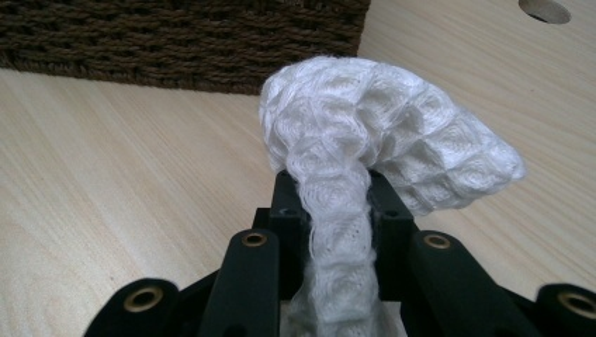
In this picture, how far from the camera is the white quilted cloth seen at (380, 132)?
88 mm
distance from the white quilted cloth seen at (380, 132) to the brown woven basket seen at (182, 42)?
145 mm
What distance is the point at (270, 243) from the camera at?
69 mm
